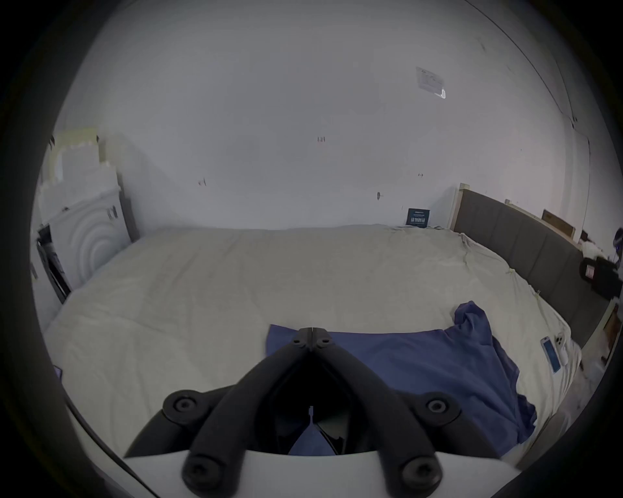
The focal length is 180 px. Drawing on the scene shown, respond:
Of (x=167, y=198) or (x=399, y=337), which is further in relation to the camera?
(x=167, y=198)

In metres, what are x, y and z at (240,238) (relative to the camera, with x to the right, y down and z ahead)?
(-0.332, -0.051, 0.816)

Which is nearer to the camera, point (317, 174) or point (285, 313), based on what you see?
point (285, 313)

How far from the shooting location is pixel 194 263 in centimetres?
59.6

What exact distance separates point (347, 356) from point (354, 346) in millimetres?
319

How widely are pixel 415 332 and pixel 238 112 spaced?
113.1cm

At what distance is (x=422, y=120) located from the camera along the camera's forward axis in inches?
30.09

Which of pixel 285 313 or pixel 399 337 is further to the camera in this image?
pixel 285 313

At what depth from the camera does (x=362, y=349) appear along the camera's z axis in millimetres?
339

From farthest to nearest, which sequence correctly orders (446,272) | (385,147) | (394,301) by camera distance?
1. (385,147)
2. (446,272)
3. (394,301)

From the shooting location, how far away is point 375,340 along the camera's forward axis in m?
0.356

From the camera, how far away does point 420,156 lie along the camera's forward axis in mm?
871

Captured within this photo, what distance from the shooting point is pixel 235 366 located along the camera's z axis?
0.290 meters

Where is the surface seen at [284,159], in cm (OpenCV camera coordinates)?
(-14.1, -45.3, 84.7)

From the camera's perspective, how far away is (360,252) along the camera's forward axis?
0.716 meters

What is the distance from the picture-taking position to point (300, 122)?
76.4 cm

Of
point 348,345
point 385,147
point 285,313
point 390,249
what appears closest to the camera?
point 348,345

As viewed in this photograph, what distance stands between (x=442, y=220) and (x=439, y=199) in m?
0.163

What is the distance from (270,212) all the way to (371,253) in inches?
22.43

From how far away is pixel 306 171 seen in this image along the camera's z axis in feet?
2.900

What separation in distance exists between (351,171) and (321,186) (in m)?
0.178

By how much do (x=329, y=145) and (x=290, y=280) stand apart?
2.288ft

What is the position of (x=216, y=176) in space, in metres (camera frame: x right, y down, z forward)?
(-0.507, -0.390, 0.846)
